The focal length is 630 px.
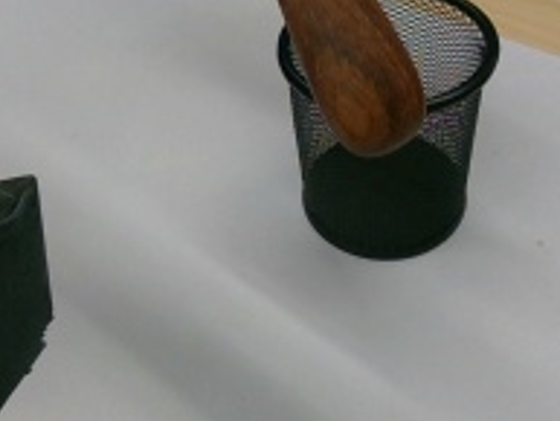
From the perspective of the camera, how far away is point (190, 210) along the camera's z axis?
33.3 centimetres

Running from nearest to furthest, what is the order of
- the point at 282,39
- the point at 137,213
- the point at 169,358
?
the point at 282,39 → the point at 169,358 → the point at 137,213

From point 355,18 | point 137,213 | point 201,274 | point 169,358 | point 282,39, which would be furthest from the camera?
point 137,213

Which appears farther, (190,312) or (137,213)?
(137,213)

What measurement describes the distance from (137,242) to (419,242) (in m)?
0.140

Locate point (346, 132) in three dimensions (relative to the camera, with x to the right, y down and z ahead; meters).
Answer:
(0.019, -0.022, 0.177)

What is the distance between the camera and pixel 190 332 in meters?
0.288

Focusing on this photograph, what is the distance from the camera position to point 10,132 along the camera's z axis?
38.9 cm

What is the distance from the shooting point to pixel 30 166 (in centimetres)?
36.7

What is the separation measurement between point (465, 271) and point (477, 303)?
1.7cm

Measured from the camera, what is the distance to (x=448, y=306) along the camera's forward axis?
283 millimetres

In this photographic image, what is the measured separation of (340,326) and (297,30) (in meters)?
0.149

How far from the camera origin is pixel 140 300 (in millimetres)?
301

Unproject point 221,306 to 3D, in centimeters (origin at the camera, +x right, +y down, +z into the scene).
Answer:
(-2.6, 4.3, 29.5)

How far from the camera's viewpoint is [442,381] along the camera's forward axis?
261mm

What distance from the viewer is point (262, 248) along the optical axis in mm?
313

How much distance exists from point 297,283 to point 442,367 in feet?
0.244

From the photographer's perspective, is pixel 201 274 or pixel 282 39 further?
pixel 201 274

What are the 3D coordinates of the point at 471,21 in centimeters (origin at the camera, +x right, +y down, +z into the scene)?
(8.2, -8.0, 26.1)

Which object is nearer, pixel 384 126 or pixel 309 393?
pixel 384 126

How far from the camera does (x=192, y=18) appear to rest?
1.477 feet

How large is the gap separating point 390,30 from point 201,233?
177mm

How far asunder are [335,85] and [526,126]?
0.213 m
